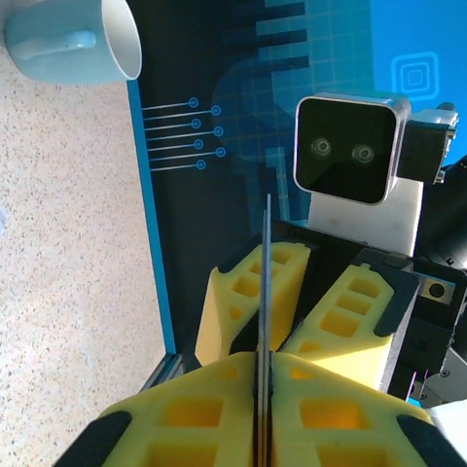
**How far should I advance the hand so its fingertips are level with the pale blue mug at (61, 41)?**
29.9 cm

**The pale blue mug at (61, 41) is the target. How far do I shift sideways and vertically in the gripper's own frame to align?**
Left by 17.9 cm, up by 7.3 cm

